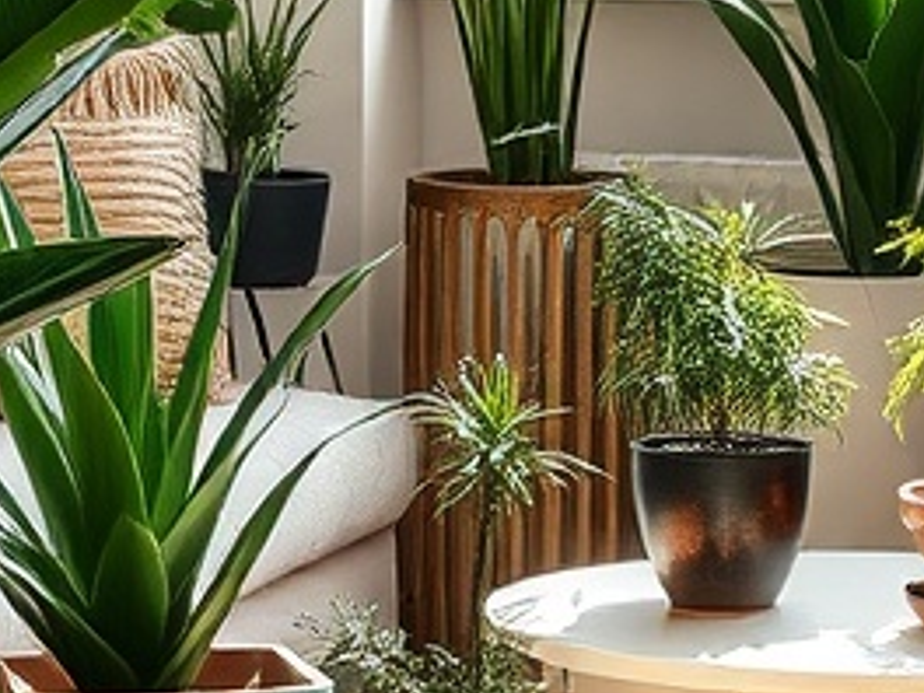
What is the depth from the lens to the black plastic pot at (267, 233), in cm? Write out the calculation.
Opposite edges: (279, 168), (279, 294)
Real size across the view ≈ 14.6 cm
Size in pixels = 294 - 168 = 126 px
Focal length ≈ 4110 px
Depth = focal length * real size / size in pixels = 4110 * 14.6 / 126 = 476.2 cm
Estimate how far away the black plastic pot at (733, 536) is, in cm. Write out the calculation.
Opposite edges: (633, 492), (810, 492)
Real size across the view ≈ 16.8 cm
Size in pixels = 810 - 633 = 177 px
Depth = focal length * real size / size in pixels = 4110 * 16.8 / 177 = 390.1 cm
